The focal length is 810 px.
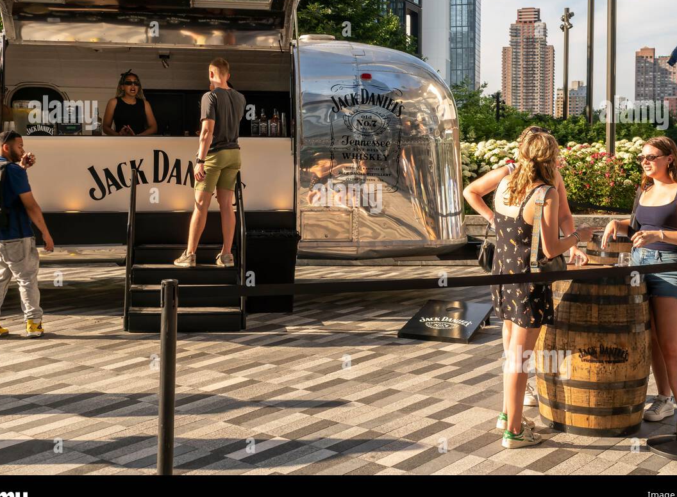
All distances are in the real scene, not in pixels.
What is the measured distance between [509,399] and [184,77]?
832 centimetres

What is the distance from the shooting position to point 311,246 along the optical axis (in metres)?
9.45

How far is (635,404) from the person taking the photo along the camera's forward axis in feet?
17.2

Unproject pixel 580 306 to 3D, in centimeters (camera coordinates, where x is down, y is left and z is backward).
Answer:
(36, -152, -508)

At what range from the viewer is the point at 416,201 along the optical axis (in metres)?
9.49

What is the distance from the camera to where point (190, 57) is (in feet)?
37.9

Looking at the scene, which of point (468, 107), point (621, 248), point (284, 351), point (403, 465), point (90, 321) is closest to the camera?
point (403, 465)

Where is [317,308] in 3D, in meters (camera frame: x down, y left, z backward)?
(0.72, 0.26, -9.80)

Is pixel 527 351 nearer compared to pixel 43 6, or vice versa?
pixel 527 351

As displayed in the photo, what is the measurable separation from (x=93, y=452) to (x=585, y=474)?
2936 millimetres

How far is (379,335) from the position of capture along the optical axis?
8.38 meters

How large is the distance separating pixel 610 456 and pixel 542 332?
0.86 m

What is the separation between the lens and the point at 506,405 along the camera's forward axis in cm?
514

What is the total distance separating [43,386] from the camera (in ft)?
21.3

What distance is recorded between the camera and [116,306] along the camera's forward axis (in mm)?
9976

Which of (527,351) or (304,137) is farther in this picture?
(304,137)

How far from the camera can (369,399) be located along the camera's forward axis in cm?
616

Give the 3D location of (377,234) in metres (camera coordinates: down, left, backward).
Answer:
(-0.16, -0.46, -9.45)

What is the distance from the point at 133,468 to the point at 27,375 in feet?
8.11

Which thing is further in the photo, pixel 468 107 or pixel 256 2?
pixel 468 107

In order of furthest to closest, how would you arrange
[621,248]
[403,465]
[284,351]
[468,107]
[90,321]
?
[468,107] > [90,321] > [284,351] > [621,248] > [403,465]
